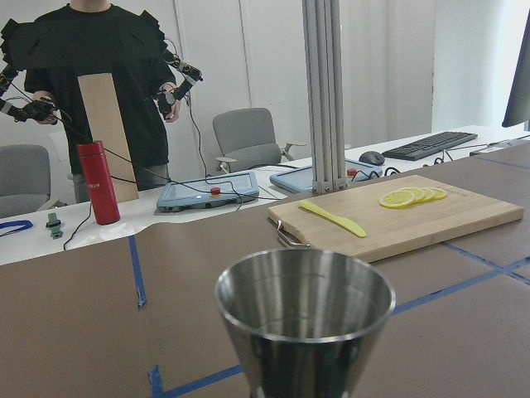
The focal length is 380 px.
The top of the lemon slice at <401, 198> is 0.03 meters above the work surface.
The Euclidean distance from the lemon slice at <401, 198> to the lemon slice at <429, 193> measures 0.05 meters.
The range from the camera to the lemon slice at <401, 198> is 0.64 meters.
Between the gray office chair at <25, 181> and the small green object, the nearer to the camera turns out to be the small green object.
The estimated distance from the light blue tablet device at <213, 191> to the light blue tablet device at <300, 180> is 0.26 meters.
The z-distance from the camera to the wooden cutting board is 0.58 meters.
